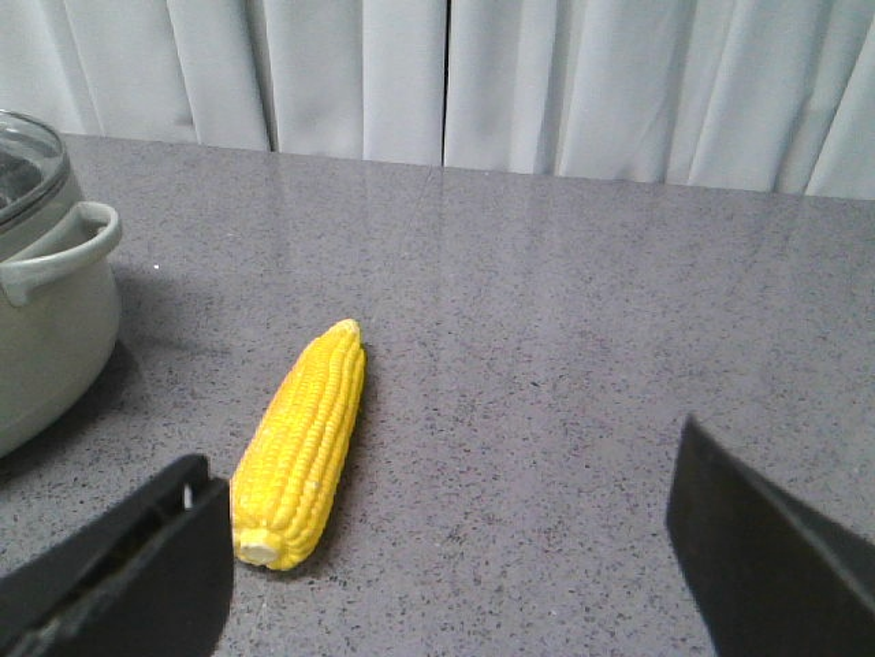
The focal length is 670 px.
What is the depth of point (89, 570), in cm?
7.9
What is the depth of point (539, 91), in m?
0.70
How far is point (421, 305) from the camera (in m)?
0.53
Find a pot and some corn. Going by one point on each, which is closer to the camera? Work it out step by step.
Pot: at (59, 297), depth ≈ 36.3 cm
Corn: at (283, 482), depth ≈ 31.8 cm
Compare the depths: 31.8 < 36.3
Answer: corn
